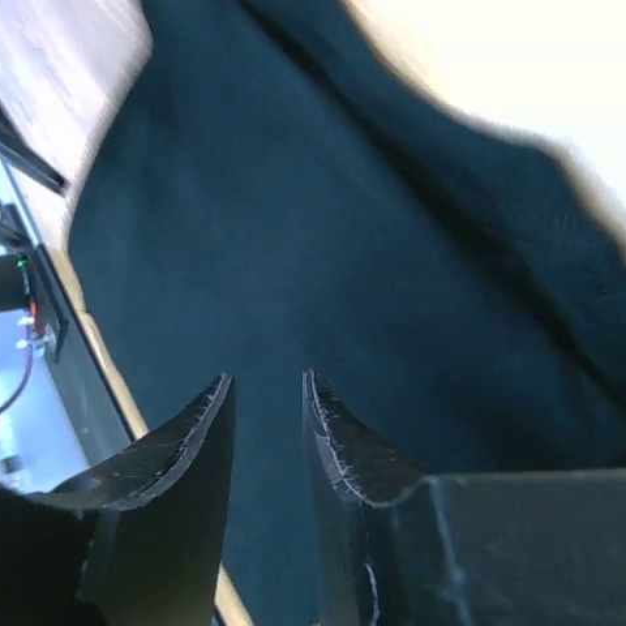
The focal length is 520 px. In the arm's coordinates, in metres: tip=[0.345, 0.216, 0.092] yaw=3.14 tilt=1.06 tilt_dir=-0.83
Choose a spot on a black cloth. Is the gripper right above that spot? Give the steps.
Black cloth: at (287, 215)
Going straight down, the gripper lands at: (403, 348)
Offset right in the image ~ -0.062 m
Offset up in the image ~ 0.049 m
Image right, in the arm's axes = (cos(yaw), sin(yaw)) = (cos(3.14), sin(3.14)) = (-1.000, 0.002)
Image up, in the arm's axes = (-sin(yaw), cos(yaw)) = (-0.002, -1.000)
Move = offset right * image right + offset up * image up = -0.062 * (-1.000, 0.002) + 0.049 * (-0.002, -1.000) = (0.062, -0.049) m
Target = tip + move = (0.345, 0.216) + (0.062, -0.049) = (0.407, 0.167) m
Distance to move = sqrt(0.062**2 + (-0.049)**2) = 0.079 m
Lined up (within 0.02 m)? 0.079 >= 0.02, so no
